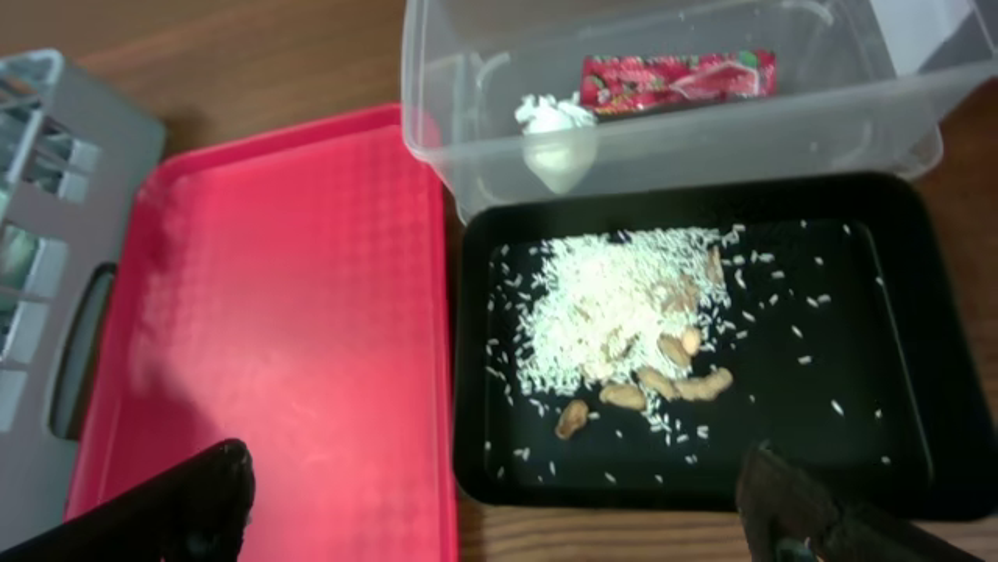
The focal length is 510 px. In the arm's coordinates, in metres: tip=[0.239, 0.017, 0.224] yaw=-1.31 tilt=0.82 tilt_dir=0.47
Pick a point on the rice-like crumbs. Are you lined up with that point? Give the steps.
Rice-like crumbs: pixel (601, 305)
Going straight down, the gripper lands at: (575, 474)
Offset right in the image ≈ 0.022 m
Offset up in the image ≈ 0.105 m
Image right, in the arm's axes = (cos(yaw), sin(yaw)) = (cos(-1.31), sin(-1.31)) = (0.258, -0.966)
Image up, in the arm's axes = (-sin(yaw), cos(yaw)) = (0.966, 0.258)
Move = offset right × image right + offset up × image up = 0.022 × (0.258, -0.966) + 0.105 × (0.966, 0.258) = (0.107, 0.006) m
Goal = tip + move = (0.239, 0.017) + (0.107, 0.006) = (0.346, 0.023) m
Length of the move = √(0.107² + 0.006²) = 0.107 m
Lined up (within 0.02 m)? 0.107 ≥ 0.02, so no
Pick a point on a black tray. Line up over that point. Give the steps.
Black tray: pixel (920, 469)
Going straight down, the gripper lands at: (575, 474)
Offset right in the image ≈ 0.182 m
Offset up in the image ≈ 0.004 m
Image right, in the arm's axes = (cos(yaw), sin(yaw)) = (cos(-1.31), sin(-1.31)) = (0.258, -0.966)
Image up, in the arm's axes = (-sin(yaw), cos(yaw)) = (0.966, 0.258)
Move = offset right × image right + offset up × image up = 0.182 × (0.258, -0.966) + 0.004 × (0.966, 0.258) = (0.051, -0.175) m
Goal = tip + move = (0.239, 0.017) + (0.051, -0.175) = (0.290, -0.158) m
Length of the move = √(0.051² + (-0.175)²) = 0.182 m
Lined up already (within 0.02 m)? 0.182 ≥ 0.02, so no
